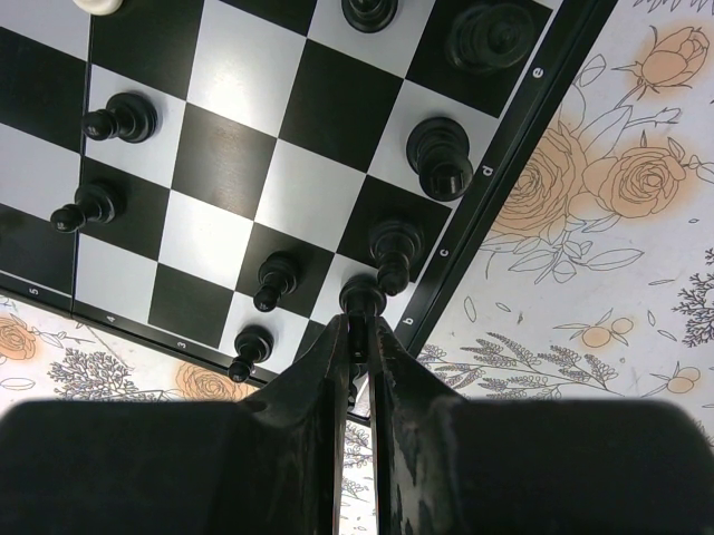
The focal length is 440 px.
Question: How far should I advance the hand so its fingertips are level with the black-and-white checkered chessboard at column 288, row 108? Round it.
Answer: roughly 5 cm

Question: How far should I advance the hand so its fingertips are level with the black pawn at column 129, row 117? Round it.
Answer: roughly 4 cm

Question: is the gripper right of the black pawn at column 129, row 117
True or false?
Answer: true

Question: If the gripper were to line up with the black-and-white checkered chessboard, would it shift left or right?
Answer: left

